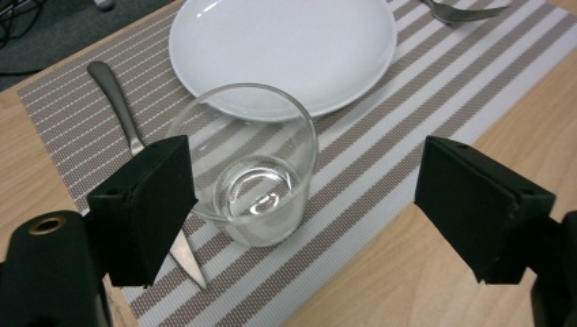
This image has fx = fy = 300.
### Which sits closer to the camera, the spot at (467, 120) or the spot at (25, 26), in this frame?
The spot at (467, 120)

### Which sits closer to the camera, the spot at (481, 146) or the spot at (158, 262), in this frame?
The spot at (158, 262)

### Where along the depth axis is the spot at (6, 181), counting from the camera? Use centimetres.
23.1 centimeters

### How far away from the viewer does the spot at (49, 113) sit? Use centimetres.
25.7 centimeters

